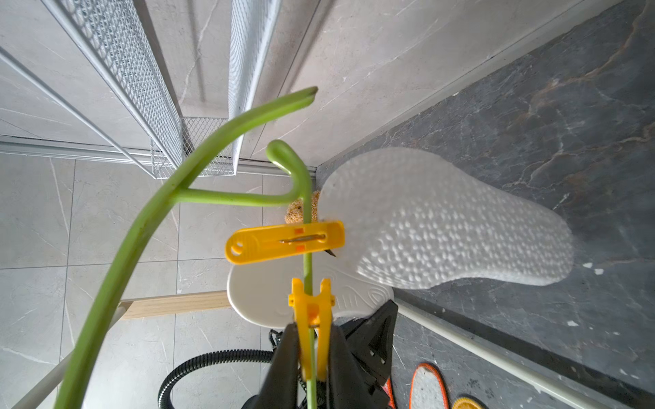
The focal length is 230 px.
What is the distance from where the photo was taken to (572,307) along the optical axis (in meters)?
0.21

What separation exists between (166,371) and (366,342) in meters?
0.69

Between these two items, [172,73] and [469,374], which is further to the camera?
[172,73]

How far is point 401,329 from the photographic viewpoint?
41.3 cm

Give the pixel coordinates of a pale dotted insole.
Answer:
[442,227]

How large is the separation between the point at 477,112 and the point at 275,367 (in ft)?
1.16

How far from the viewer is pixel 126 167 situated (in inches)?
25.95

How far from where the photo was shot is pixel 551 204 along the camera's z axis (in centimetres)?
22.9

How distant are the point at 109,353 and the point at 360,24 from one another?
0.90 m

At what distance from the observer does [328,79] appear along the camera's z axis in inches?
13.19

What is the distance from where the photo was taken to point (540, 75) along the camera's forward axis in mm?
239

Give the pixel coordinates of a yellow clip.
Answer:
(309, 311)

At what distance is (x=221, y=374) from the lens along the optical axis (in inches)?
27.97

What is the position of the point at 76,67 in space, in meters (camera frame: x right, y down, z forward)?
(-0.327, -0.176, 0.313)

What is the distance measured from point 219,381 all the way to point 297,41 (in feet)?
2.83

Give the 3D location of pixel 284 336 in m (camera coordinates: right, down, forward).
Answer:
(-0.012, 0.045, 0.085)

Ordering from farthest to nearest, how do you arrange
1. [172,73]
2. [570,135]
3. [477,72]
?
1. [172,73]
2. [477,72]
3. [570,135]

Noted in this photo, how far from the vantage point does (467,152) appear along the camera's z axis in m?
0.31

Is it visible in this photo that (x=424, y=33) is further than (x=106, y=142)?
No
